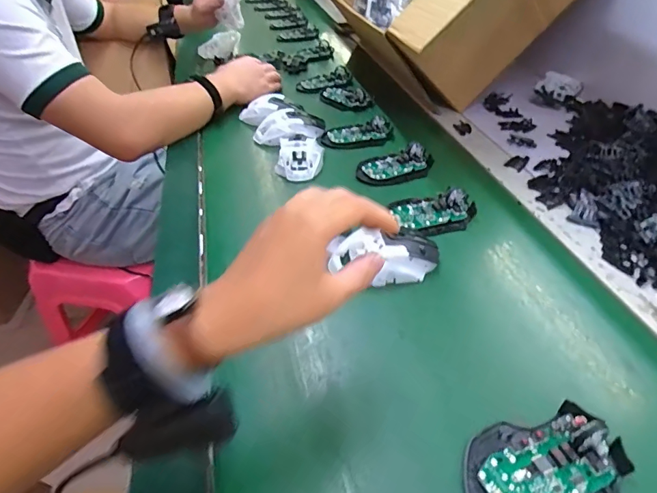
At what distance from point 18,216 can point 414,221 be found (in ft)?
2.39

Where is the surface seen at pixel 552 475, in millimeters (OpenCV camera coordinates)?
(152, 155, 299)

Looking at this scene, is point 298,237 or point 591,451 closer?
point 298,237

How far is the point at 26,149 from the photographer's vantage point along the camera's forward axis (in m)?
0.71

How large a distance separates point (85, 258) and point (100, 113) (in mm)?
343

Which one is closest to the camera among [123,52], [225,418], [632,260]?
[225,418]

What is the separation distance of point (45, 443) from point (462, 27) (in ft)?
2.30

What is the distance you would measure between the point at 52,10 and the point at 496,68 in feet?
2.48

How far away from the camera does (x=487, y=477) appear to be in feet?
0.98

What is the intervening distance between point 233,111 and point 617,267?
0.61 meters

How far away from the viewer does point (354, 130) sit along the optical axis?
71.1cm

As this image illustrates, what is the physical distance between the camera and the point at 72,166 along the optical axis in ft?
2.57

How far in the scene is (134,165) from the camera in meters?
0.84

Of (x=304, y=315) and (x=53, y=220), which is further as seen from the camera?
(x=53, y=220)

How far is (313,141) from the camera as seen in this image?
63.3 cm

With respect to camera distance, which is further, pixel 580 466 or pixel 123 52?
pixel 123 52

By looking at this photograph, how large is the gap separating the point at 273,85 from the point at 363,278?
25.54 inches

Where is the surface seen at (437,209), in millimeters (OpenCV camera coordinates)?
(132, -45, 535)

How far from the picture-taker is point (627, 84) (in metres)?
0.76

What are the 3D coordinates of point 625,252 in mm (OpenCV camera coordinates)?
(322, 6, 478)

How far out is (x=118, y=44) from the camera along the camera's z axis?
1014mm

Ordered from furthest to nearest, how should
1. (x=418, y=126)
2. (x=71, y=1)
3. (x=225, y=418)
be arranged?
(x=71, y=1), (x=418, y=126), (x=225, y=418)

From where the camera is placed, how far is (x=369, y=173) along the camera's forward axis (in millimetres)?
603
